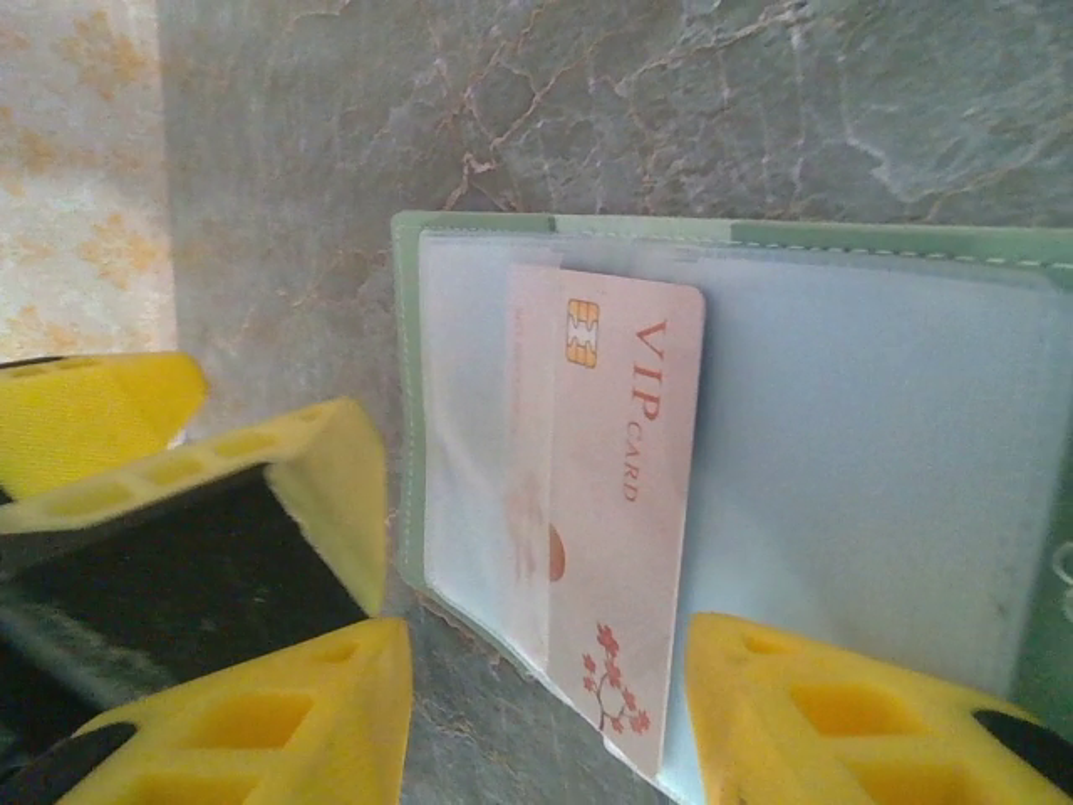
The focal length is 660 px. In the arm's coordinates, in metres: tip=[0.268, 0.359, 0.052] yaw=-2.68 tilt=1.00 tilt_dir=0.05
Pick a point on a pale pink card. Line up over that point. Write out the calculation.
Pale pink card: at (617, 503)
Spot straight below the gripper: (681, 596)
Offset right in the image ≈ -0.014 m
Offset up in the image ≈ 0.012 m
Image right, in the arm's axes = (cos(yaw), sin(yaw)) = (cos(-2.68), sin(-2.68)) = (-0.895, -0.445)
Image up, in the arm's axes = (-sin(yaw), cos(yaw)) = (0.445, -0.895)
Move = offset right × image right + offset up × image up = -0.014 × (-0.895, -0.445) + 0.012 × (0.445, -0.895) = (0.018, -0.005) m
New position = tip + move = (0.268, 0.359) + (0.018, -0.005) = (0.286, 0.354) m
Length of the move = √(0.018² + (-0.005)²) = 0.019 m
Already lined up (within 0.02 m)? 0.019 < 0.02, so yes
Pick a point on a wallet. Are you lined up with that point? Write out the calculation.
Wallet: at (872, 438)
Spot straight below the gripper: (681, 596)
Offset right in the image ≈ 0.031 m
Offset up in the image ≈ 0.030 m
Image right, in the arm's axes = (cos(yaw), sin(yaw)) = (cos(-2.68), sin(-2.68)) = (-0.895, -0.445)
Image up, in the arm's axes = (-sin(yaw), cos(yaw)) = (0.445, -0.895)
Move = offset right × image right + offset up × image up = 0.031 × (-0.895, -0.445) + 0.030 × (0.445, -0.895) = (-0.014, -0.041) m
New position = tip + move = (0.268, 0.359) + (-0.014, -0.041) = (0.254, 0.318) m
Length of the move = √((-0.014)² + (-0.041)²) = 0.043 m
Lined up (within 0.02 m)? 0.043 ≥ 0.02, so no
